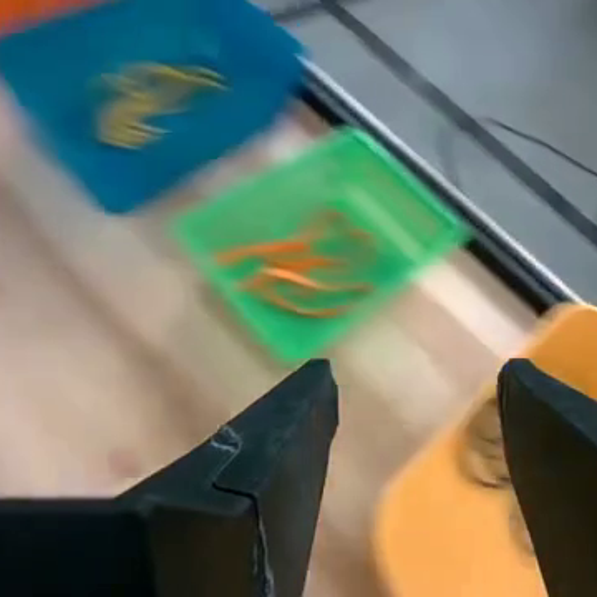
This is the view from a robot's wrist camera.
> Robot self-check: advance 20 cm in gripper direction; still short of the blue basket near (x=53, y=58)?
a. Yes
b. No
a. Yes
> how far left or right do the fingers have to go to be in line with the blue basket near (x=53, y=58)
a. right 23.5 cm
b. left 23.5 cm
b. left 23.5 cm
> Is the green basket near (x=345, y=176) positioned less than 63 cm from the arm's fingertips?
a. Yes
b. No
a. Yes
